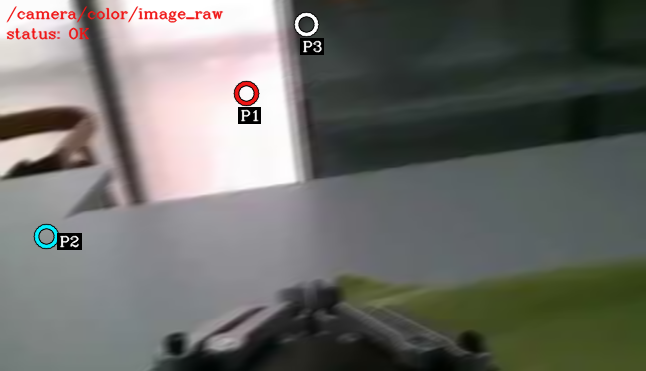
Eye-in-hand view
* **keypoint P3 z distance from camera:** 137.0cm
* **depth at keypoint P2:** 52.5cm
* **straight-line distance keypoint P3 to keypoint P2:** 105.5cm
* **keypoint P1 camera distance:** 163.4cm
